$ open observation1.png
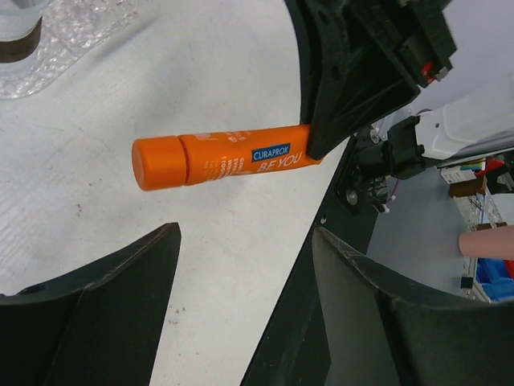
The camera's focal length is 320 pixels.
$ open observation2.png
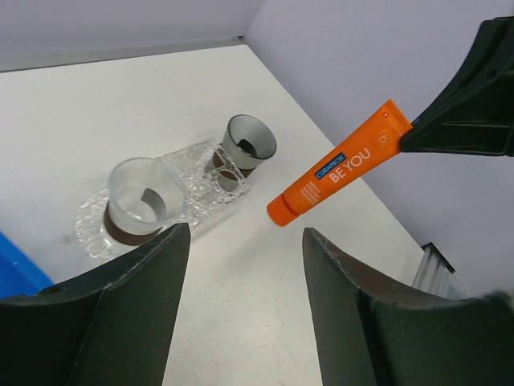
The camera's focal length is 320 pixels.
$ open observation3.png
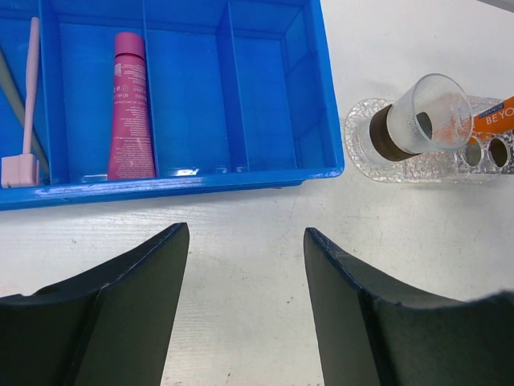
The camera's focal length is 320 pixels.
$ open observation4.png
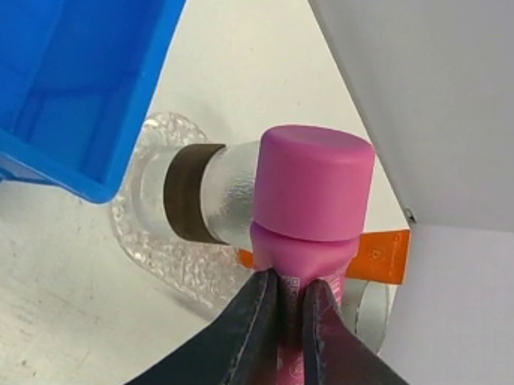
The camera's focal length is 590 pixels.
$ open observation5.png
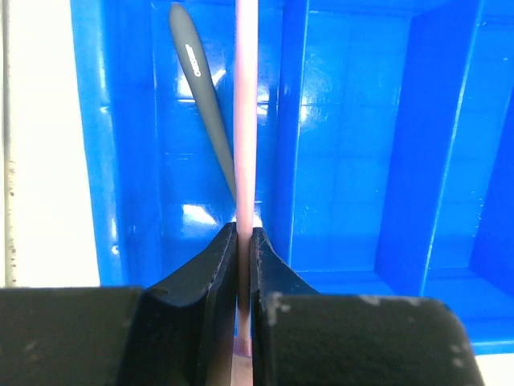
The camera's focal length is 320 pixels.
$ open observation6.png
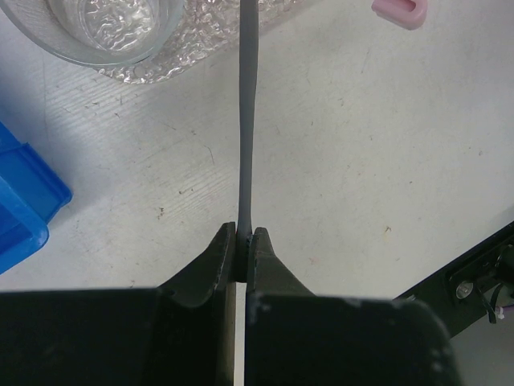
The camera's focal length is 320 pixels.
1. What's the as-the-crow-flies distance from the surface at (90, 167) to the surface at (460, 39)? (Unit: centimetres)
38.8 centimetres
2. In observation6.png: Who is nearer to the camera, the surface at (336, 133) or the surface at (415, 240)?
the surface at (336, 133)
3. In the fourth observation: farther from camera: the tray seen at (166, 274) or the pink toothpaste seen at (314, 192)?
the tray
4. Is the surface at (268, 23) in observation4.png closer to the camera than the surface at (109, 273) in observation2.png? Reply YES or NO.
NO
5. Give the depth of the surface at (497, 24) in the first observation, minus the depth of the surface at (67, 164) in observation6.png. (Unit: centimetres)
33.6 centimetres
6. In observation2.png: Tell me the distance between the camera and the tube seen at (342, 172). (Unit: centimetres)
29.2 centimetres
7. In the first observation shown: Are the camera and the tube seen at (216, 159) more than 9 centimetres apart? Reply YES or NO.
YES
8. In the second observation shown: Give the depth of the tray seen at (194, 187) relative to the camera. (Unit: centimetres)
50.4 centimetres
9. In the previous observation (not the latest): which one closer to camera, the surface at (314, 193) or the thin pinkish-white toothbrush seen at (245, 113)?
the thin pinkish-white toothbrush seen at (245, 113)
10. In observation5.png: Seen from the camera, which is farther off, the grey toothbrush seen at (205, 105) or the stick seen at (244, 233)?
the grey toothbrush
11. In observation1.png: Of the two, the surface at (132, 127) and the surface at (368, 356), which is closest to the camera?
the surface at (368, 356)
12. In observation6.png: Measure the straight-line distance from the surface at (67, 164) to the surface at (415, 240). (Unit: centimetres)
39.4 centimetres
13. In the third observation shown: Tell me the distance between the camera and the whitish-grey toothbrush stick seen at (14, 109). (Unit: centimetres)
28.7 centimetres
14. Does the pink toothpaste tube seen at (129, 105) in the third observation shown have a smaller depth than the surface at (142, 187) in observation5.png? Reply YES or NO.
NO
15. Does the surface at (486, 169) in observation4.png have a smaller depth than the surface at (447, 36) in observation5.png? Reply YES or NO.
NO
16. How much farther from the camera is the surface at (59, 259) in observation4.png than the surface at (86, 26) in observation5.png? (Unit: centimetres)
25.1 centimetres
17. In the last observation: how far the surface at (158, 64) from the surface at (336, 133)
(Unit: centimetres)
17.9 centimetres
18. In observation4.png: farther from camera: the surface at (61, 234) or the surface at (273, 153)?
the surface at (61, 234)
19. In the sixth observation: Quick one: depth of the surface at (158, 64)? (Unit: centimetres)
25.6 centimetres
